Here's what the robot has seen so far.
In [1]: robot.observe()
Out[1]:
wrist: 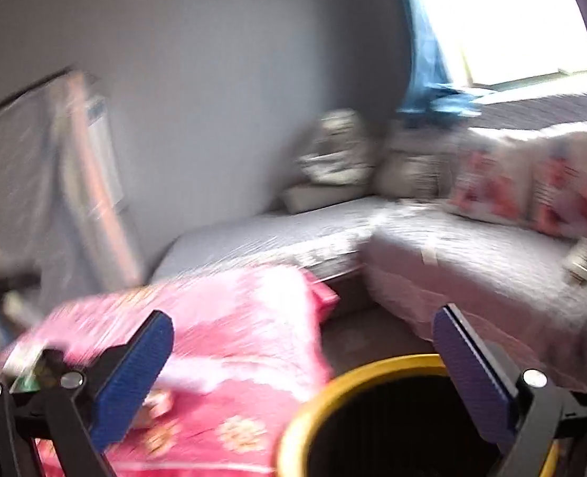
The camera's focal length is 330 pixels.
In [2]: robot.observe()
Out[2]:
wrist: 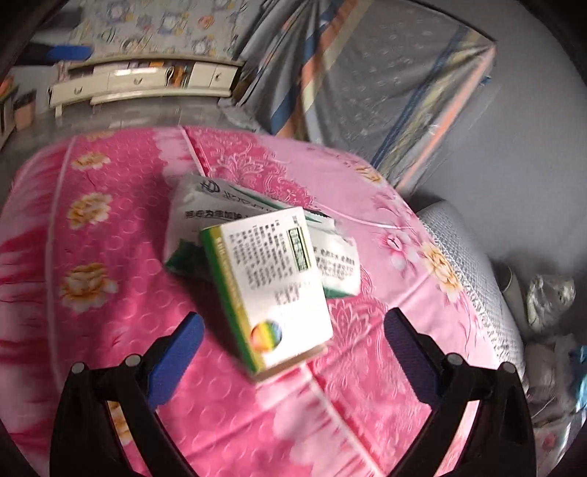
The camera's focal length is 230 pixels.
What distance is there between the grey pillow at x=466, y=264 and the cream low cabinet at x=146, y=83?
Roughly 267.9cm.

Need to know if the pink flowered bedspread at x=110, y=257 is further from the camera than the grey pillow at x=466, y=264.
no

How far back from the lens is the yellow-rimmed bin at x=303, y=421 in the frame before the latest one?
Close to 31.3cm.

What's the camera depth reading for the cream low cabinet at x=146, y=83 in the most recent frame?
It's about 127.9cm away.

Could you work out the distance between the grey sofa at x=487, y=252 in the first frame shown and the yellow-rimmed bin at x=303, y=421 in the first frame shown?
Around 74.2cm, point to point.

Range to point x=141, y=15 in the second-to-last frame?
173.6cm, roughly.

